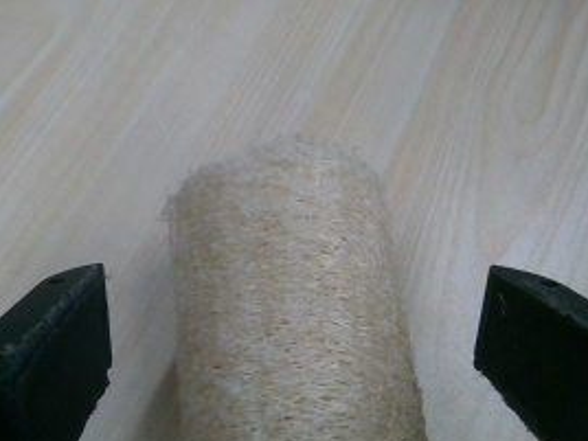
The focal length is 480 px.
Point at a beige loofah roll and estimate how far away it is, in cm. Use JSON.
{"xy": [301, 417], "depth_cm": 7.5}
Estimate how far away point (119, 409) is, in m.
0.121
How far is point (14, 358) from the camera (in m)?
0.063
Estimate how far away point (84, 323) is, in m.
0.083
